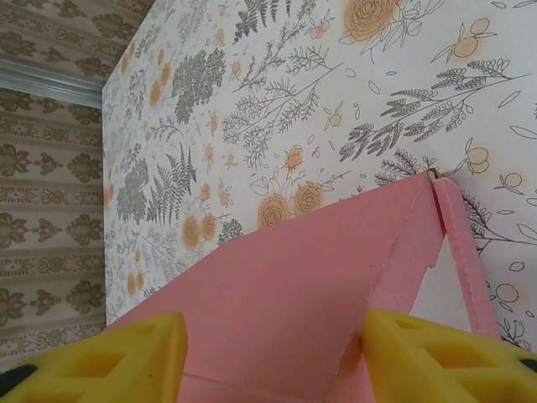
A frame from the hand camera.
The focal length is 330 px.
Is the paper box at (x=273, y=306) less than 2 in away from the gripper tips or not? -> yep
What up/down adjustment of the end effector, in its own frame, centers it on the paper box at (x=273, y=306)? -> down by 0.8 in
